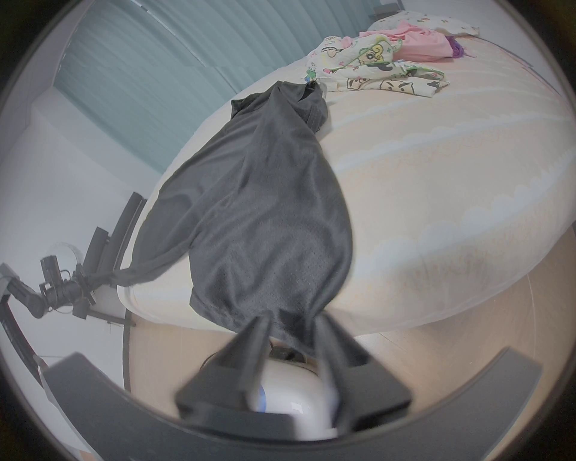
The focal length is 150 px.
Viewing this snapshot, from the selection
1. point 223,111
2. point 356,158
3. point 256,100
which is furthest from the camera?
point 223,111

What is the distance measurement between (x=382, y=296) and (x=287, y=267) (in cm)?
7.3

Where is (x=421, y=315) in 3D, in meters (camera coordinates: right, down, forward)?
(0.087, 0.055, 0.073)

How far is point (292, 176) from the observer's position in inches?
4.55

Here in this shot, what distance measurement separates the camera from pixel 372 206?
3.65 inches

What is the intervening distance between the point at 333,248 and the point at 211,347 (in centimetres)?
83.8

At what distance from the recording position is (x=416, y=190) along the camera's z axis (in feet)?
0.266

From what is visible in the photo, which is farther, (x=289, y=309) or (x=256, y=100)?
(x=256, y=100)

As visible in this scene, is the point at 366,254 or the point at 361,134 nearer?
the point at 366,254

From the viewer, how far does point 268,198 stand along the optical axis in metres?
0.153

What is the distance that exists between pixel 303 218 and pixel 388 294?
0.086m

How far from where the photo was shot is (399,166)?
9.3 cm

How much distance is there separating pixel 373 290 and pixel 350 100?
0.231 metres

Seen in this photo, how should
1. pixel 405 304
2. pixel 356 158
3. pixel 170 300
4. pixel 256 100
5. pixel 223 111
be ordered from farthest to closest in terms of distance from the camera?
pixel 223 111 > pixel 256 100 > pixel 170 300 > pixel 356 158 > pixel 405 304

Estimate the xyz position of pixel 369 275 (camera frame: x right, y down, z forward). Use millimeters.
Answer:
(47, 26, 82)

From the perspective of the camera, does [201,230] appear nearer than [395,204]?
No

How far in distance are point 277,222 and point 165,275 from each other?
7.61 inches

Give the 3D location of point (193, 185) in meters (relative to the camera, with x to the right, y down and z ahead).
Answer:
(-0.194, -0.092, 0.282)

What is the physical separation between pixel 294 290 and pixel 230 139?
317mm

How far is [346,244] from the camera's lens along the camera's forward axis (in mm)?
93

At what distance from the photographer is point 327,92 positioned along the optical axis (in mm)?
204

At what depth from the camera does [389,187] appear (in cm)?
9.1

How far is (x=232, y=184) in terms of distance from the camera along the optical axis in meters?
0.221
